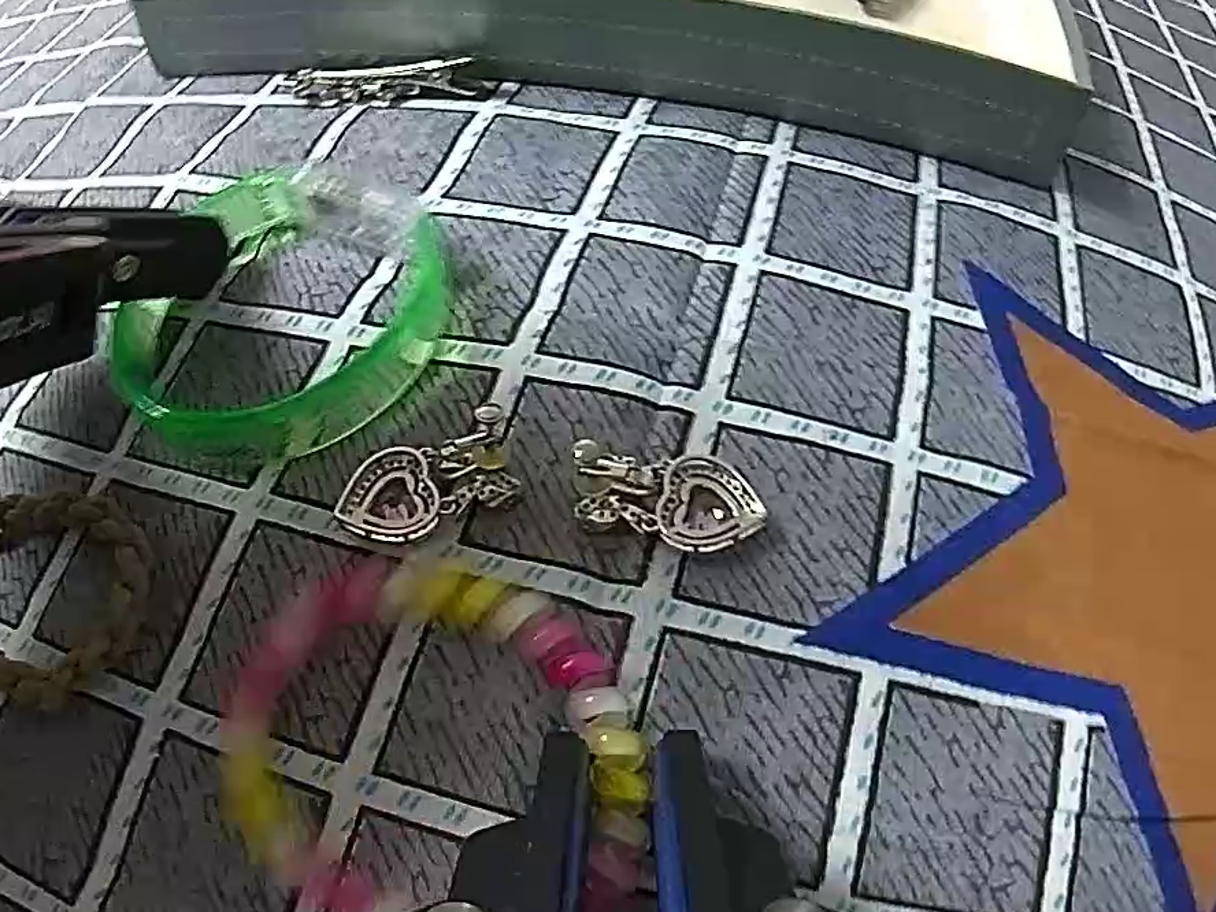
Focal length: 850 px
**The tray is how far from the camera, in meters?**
0.169

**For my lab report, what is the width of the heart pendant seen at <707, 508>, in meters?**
0.019

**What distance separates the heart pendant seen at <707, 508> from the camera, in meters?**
0.147

